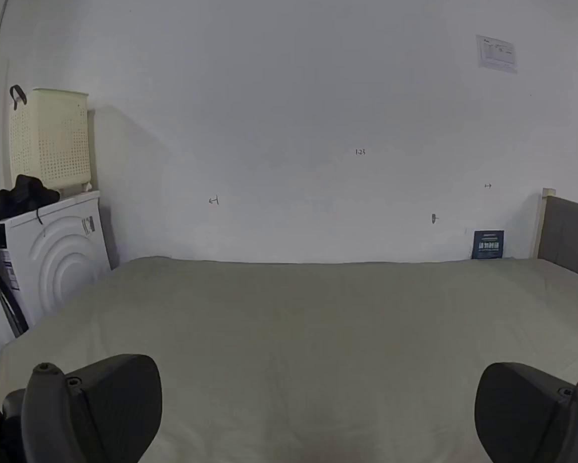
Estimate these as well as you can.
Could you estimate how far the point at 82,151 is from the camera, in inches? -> That's 44.9in.
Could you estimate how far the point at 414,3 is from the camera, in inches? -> That's 35.4in.
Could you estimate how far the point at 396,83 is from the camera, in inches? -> That's 40.2in.
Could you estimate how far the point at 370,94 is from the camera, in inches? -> That's 41.4in.
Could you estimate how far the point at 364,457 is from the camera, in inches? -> That's 13.8in.
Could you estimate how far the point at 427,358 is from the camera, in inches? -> That's 22.0in.
